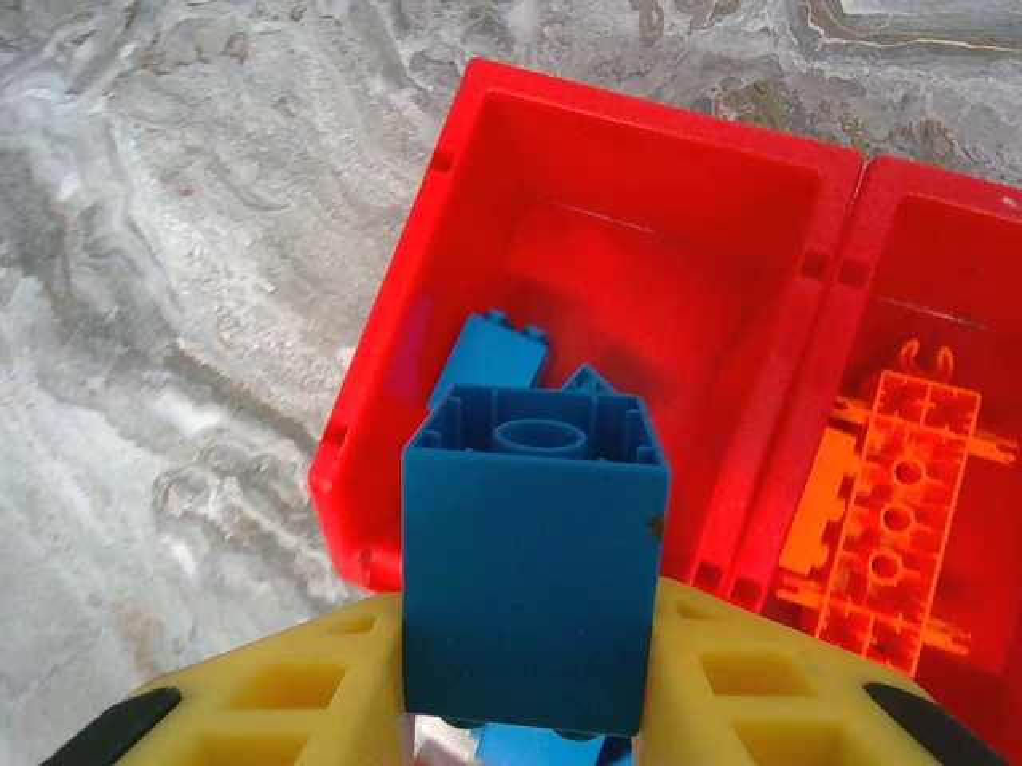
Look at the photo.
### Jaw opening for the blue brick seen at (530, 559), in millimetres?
The real-world width of the blue brick seen at (530, 559) is close to 31 millimetres.

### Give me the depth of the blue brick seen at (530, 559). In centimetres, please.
Measured from the camera, the blue brick seen at (530, 559) is 7.6 centimetres away.

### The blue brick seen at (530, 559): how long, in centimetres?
The span of the blue brick seen at (530, 559) along its longest direction is 4.8 centimetres.

